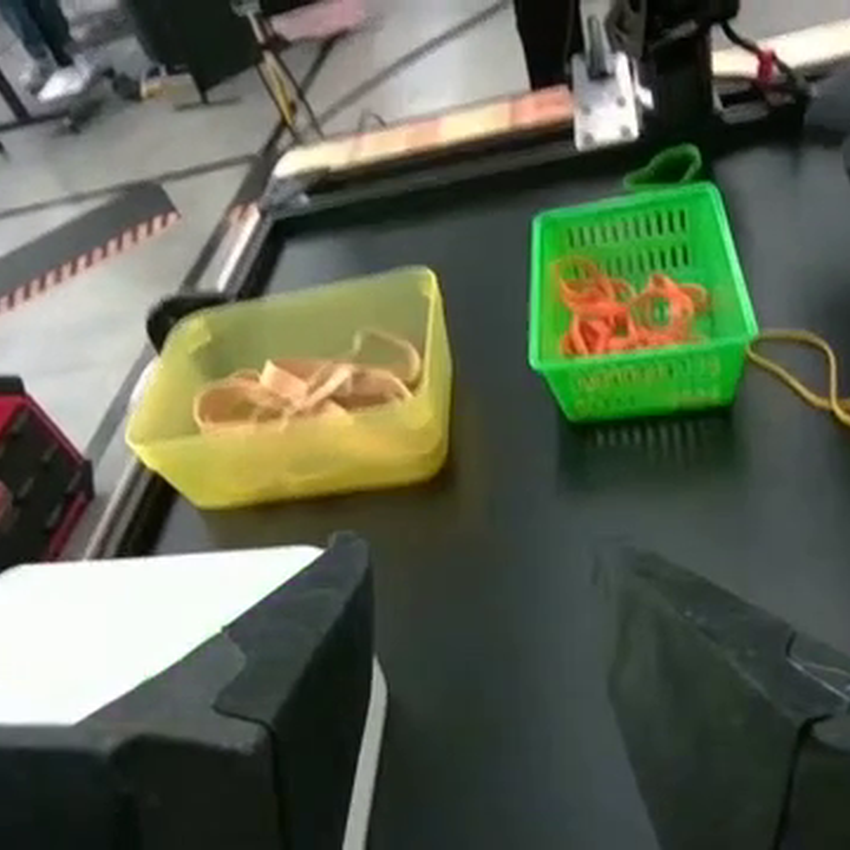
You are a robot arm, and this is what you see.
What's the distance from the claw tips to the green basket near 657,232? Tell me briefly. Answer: It measures 0.435 meters.
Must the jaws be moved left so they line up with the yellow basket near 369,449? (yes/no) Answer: yes
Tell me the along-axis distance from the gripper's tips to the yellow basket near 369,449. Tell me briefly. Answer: The yellow basket near 369,449 is 0.304 meters ahead.
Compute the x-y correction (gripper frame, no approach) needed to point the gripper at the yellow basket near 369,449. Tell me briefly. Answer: It's 0.037 meters left and 0.100 meters down.
